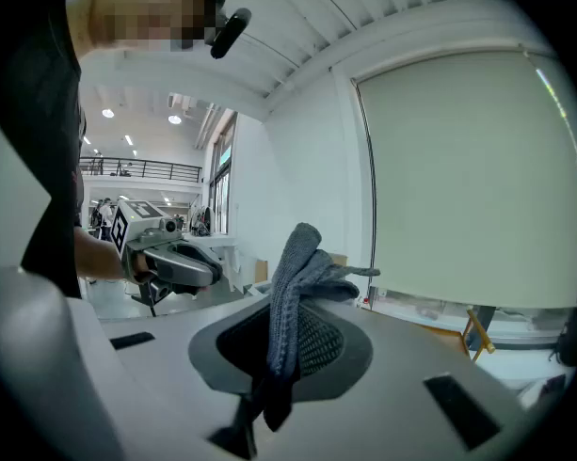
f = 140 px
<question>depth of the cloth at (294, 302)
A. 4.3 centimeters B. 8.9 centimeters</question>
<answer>B</answer>
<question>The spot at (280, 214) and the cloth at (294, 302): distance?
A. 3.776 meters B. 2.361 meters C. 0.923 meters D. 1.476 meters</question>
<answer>D</answer>
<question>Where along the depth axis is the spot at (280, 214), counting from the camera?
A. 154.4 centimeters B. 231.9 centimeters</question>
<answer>A</answer>
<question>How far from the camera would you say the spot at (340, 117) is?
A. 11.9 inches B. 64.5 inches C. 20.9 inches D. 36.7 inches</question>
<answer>D</answer>
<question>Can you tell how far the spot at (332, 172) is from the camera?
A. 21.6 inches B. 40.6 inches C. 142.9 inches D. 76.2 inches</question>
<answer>B</answer>
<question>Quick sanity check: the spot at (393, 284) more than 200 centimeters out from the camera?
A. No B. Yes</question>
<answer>A</answer>
